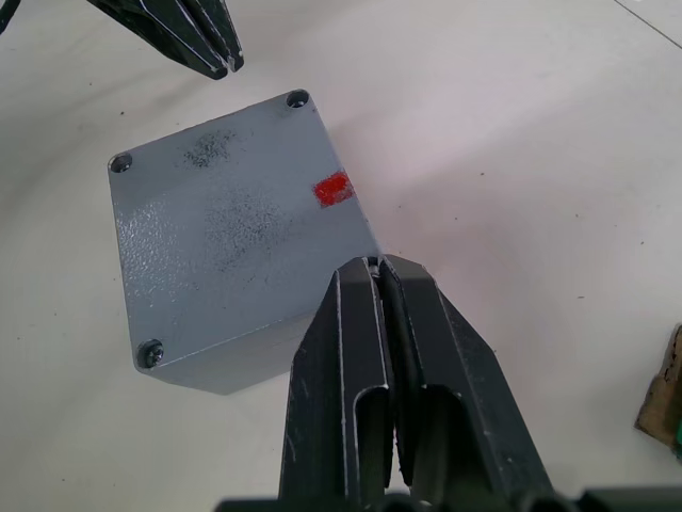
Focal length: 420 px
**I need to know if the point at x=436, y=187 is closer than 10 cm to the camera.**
No

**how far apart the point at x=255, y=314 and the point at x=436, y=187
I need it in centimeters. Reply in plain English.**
The point at x=436, y=187 lies at a distance from the point at x=255, y=314 of about 10.8 cm.

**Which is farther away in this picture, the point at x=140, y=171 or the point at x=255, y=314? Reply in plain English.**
Between the point at x=140, y=171 and the point at x=255, y=314, the greater distance from the camera belongs to the point at x=140, y=171.

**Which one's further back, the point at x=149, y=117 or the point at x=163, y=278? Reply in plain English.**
In this photo, of the point at x=149, y=117 and the point at x=163, y=278, the more distant one is the point at x=149, y=117.

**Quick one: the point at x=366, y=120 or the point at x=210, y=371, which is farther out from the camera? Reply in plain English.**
Of the point at x=210, y=371 and the point at x=366, y=120, the more remote from the camera is the point at x=366, y=120.

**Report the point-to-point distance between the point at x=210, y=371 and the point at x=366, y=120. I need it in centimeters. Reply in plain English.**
The Euclidean distance from the point at x=210, y=371 to the point at x=366, y=120 measures 13.8 cm.

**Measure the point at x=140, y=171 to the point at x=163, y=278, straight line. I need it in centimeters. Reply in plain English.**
The straight-line distance between the point at x=140, y=171 and the point at x=163, y=278 is 4.3 cm.

